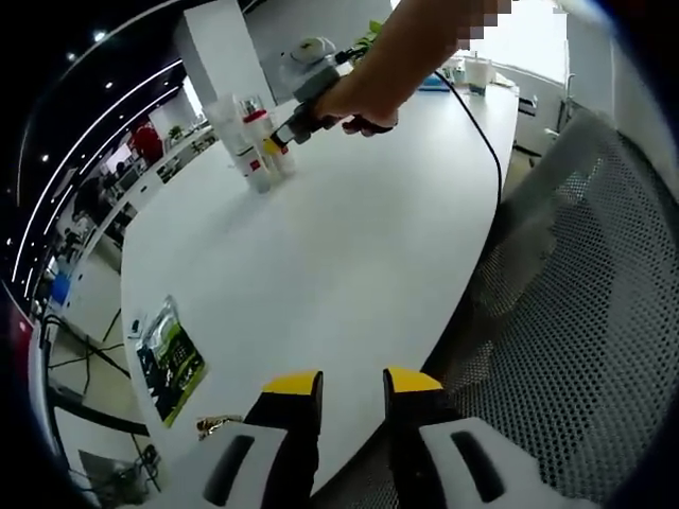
the green-and-black packet at (170, 355) to the spot at pixel (405, 266) straight line - 29.7 centimeters
lens-to-green-and-black packet at (170, 355) distance - 19.6 centimeters
deeper of the spot at pixel (288, 165) and the spot at pixel (405, 266) - The spot at pixel (288, 165)
the spot at pixel (425, 111) distance to camera - 46.4 centimeters
depth at the spot at pixel (338, 317) - 19.0 centimeters
the spot at pixel (370, 133) depth from viewpoint - 26.3 centimeters
the spot at pixel (370, 133) to the spot at pixel (340, 198) straight line - 10.3 centimeters
